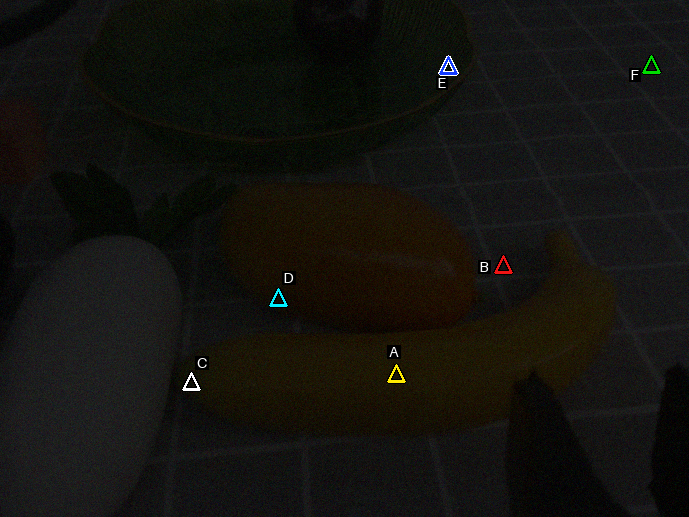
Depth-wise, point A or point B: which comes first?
Of point B and point A, the one nearer the lens is point A.
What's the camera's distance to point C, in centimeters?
Seen from the camera, point C lies at a depth of 24.6 cm.
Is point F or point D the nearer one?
From the camera's viewpoint, the closer of point F and point D is point D.
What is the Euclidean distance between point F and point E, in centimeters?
Going straight from point F to point E covers 16.1 cm.
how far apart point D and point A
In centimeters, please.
In the real scene, point D and point A are separated by 7.0 cm, point to point.
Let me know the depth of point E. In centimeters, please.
Along the camera's viewing axis, point E is 42.5 cm out.
